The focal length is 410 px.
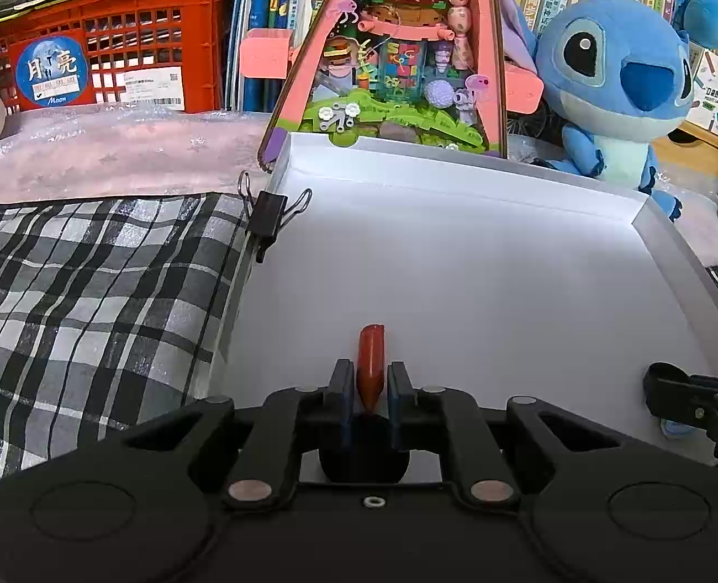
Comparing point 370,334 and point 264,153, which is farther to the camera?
point 264,153

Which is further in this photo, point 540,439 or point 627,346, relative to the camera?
point 627,346

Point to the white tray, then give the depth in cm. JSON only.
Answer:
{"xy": [487, 255], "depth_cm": 24.2}

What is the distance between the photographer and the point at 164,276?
0.196 meters

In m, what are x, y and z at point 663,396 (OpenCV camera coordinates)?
(0.158, 0.058, 0.167)

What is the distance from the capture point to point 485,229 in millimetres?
259

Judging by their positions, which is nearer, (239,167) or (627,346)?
(627,346)

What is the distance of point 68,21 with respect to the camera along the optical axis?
244 mm

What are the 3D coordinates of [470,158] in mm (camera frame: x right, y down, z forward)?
(78, -93, 271)

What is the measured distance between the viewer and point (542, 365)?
19.5cm

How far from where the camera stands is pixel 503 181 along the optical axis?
0.278 metres

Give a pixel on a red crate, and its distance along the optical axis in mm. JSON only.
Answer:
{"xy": [117, 51], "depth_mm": 279}

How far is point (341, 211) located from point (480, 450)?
0.199 m

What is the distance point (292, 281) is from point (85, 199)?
0.556ft

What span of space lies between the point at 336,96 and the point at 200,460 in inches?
10.06

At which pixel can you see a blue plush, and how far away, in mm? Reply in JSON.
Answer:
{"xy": [614, 84], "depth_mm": 229}

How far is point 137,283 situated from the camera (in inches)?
7.58

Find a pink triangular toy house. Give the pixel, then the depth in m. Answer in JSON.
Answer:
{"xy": [404, 46], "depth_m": 0.239}

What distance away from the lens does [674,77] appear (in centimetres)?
20.6

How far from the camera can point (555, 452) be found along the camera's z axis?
0.217ft

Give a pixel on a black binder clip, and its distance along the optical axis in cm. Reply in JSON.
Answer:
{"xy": [269, 217], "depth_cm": 20.0}

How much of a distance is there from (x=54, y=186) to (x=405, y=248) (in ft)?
0.862
